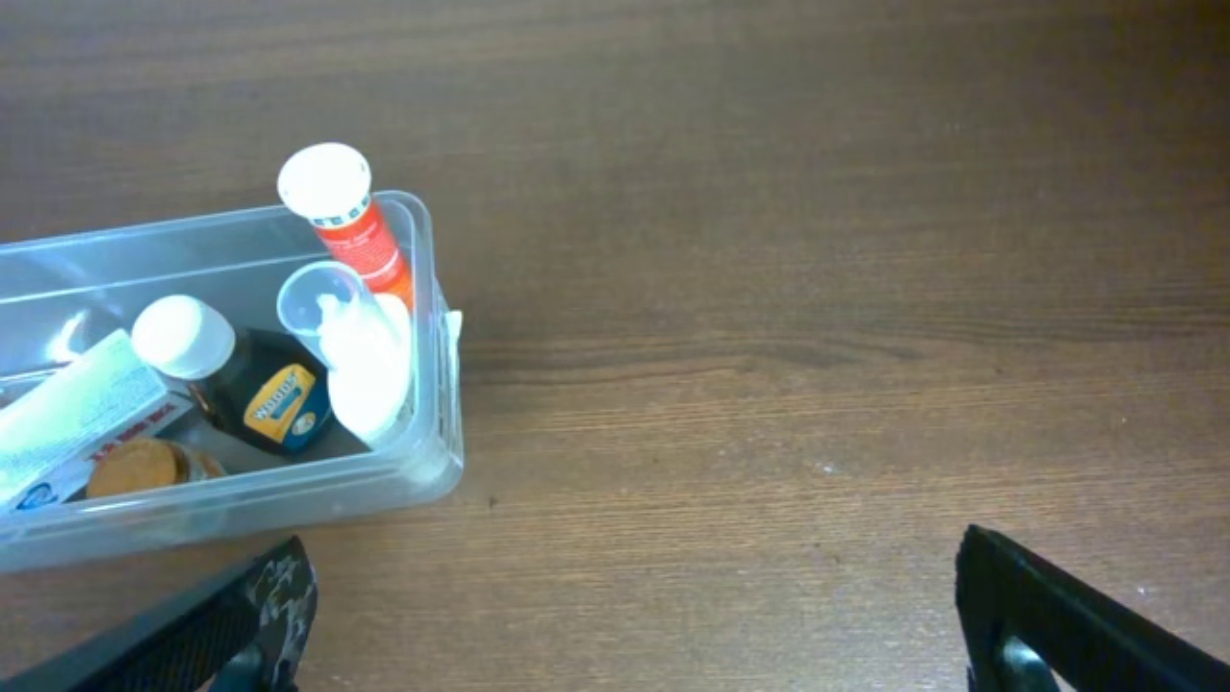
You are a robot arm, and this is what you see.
Q1. Where is the dark bottle located with respect to the camera? Answer as x, y, z in centimetres, with axes x right, y down, z forward.
A1. (-15.9, 1.2, 27.5)

